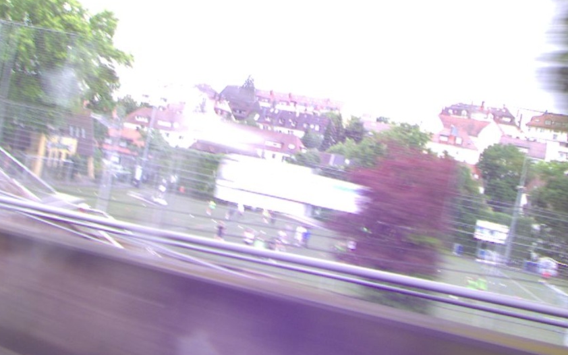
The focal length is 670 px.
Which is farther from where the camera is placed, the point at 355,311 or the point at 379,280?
the point at 355,311

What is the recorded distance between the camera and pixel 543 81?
3.20 meters

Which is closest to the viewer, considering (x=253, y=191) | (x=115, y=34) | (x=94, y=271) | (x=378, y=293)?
(x=378, y=293)

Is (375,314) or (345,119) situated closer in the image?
(375,314)

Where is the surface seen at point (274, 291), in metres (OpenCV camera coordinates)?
(-0.32, 3.97, 23.99)

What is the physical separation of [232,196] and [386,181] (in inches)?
248

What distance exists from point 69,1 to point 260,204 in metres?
39.9

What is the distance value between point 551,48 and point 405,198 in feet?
57.9

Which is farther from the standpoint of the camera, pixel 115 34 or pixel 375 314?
pixel 115 34

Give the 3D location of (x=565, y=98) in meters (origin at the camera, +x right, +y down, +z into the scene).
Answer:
(1.37, -0.37, 3.21)

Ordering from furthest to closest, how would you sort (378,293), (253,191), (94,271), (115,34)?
(115,34)
(253,191)
(94,271)
(378,293)

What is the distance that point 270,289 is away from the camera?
78.7 ft

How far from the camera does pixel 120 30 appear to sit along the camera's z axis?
64900 millimetres

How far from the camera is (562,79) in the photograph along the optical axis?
3.14 meters

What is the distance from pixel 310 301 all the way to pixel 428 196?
556cm

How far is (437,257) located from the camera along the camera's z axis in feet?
76.4

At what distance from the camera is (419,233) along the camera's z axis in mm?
20369

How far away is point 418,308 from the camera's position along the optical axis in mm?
21174

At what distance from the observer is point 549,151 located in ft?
11.8

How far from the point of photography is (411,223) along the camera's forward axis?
66.5 ft

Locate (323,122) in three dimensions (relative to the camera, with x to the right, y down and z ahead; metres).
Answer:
(1.45, -1.91, 24.10)

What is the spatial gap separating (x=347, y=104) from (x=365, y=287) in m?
6.42

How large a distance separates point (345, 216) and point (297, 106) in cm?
482
